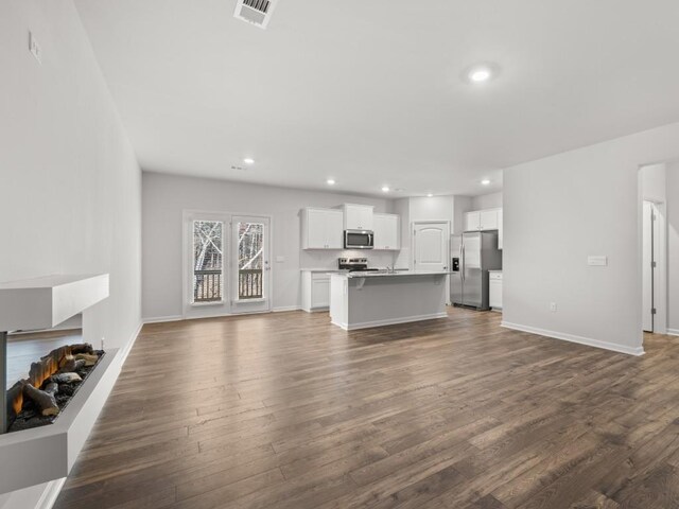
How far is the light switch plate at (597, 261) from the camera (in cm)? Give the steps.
Opposite edges: (587, 260), (607, 261)
Actual size ~ 26.7 cm
Size in pixels = sqrt((607 - 587)**2 + (261 - 260)**2) = 20 px
Focal length ~ 320 px
Depth = focal length * actual size / size in pixels = 320 * 26.7 / 20 = 427.2 cm
